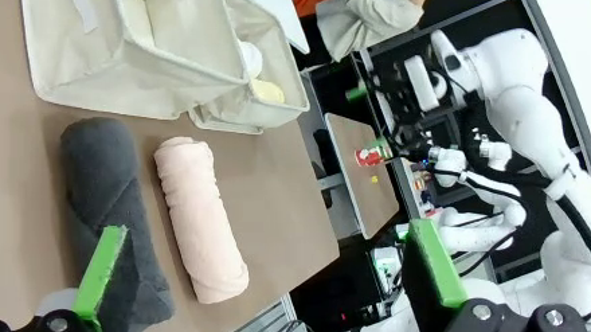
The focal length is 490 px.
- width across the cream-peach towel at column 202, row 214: 7.2 cm
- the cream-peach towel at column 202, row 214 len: 21.4 cm
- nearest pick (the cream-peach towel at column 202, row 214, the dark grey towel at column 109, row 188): The dark grey towel
